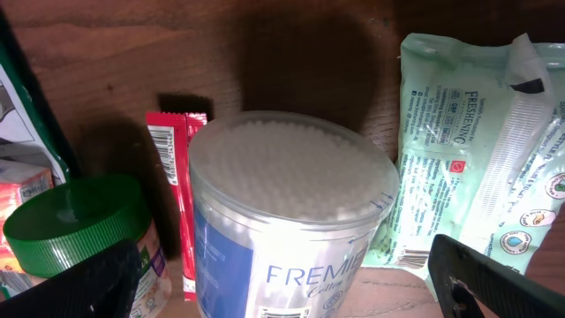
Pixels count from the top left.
Own-frame vertical gripper shift toward the pale-green wipes pack located at x=459, y=150	Up.
lateral correction for the pale-green wipes pack located at x=459, y=150	7.0 cm to the right.
the red sachet located at x=179, y=172 L/R of the gripper	Left.
